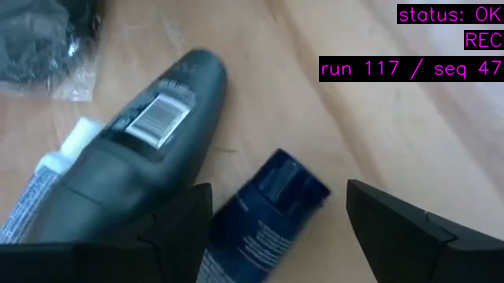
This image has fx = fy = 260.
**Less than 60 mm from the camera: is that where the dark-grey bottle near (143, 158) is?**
no

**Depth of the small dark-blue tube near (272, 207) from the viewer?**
approximately 94 mm

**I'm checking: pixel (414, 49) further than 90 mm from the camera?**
yes

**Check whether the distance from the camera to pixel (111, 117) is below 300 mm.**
yes

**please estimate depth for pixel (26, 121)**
approximately 145 mm

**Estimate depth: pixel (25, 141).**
approximately 142 mm

